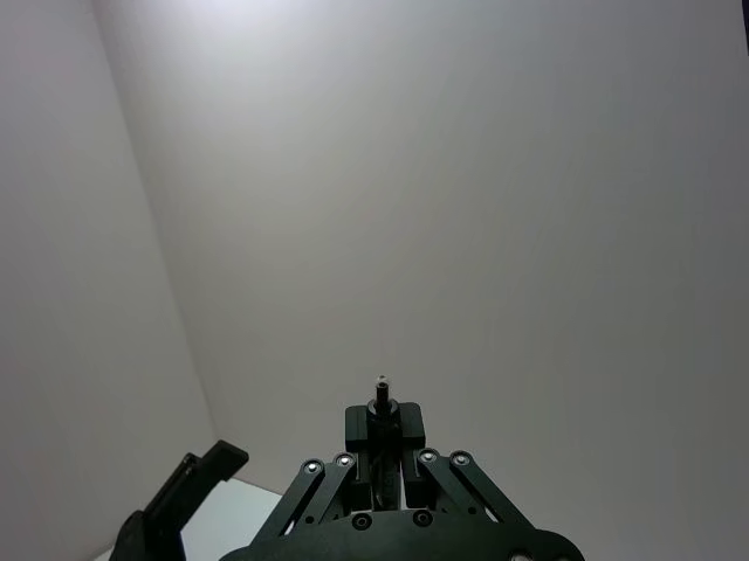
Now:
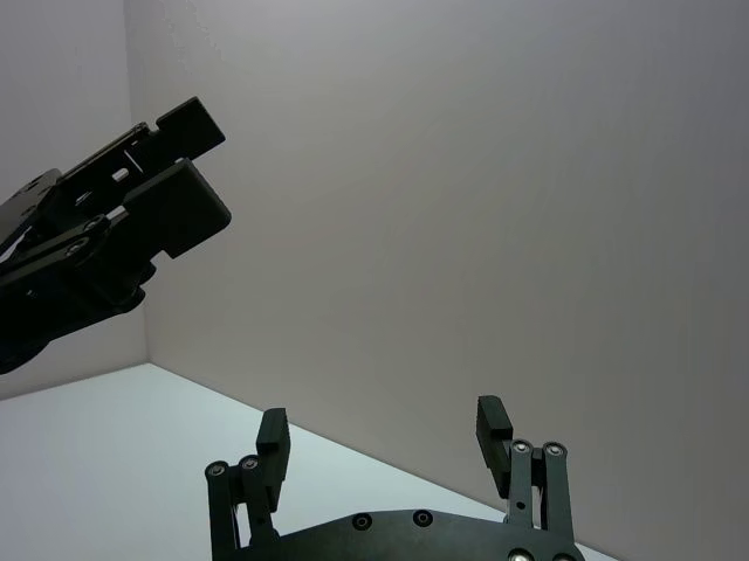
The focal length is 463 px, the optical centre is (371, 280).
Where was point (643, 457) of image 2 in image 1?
[690, 538]
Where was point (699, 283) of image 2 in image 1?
[692, 378]
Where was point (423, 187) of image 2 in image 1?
[428, 311]
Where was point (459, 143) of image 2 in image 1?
[449, 271]
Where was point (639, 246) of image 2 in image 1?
[629, 348]
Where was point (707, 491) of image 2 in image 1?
out of view
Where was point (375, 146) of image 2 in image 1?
[378, 279]
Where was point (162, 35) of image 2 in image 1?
[177, 201]
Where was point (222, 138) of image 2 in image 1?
[247, 458]
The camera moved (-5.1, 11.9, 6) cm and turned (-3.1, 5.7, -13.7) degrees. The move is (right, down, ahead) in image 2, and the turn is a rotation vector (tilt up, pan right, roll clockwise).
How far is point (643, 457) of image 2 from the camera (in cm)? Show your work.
Match in image 1: (690, 538)
Lens distortion: small
With the camera's turn undone = (690, 538) rotated by (3.1, -5.7, 13.7) degrees = (558, 551)
Shift in y = 551 - 457 = 94 px
Pixels from centre = 551 - 280 = 271 px
Depth = (focal length * move down - pixels from centre * move ahead) / shift = (463 * 11.9 - 271 * 6) / 94 = (5509.7 - 1626) / 94 = 3883.7 / 94 = 41.3 cm
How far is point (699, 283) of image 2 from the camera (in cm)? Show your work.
Match in image 1: (692, 378)
Lens distortion: small
With the camera's turn undone = (692, 378) rotated by (3.1, -5.7, 13.7) degrees = (598, 410)
Shift in y = 410 - 283 = 127 px
Pixels from centre = 410 - 280 = 130 px
Depth = (focal length * move down - pixels from centre * move ahead) / shift = (463 * 11.9 - 130 * 6) / 127 = (5509.7 - 780) / 127 = 4729.7 / 127 = 37.2 cm
